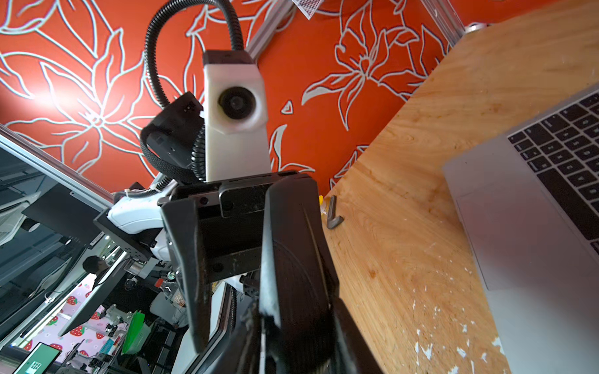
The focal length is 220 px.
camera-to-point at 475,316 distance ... 250 millimeters.
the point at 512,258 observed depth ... 247 millimeters.
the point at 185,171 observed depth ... 234 millimeters.
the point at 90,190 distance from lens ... 634 millimeters.
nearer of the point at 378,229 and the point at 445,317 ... The point at 445,317.
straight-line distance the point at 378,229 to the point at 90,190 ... 786 millimeters.
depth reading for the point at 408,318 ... 303 millimeters.
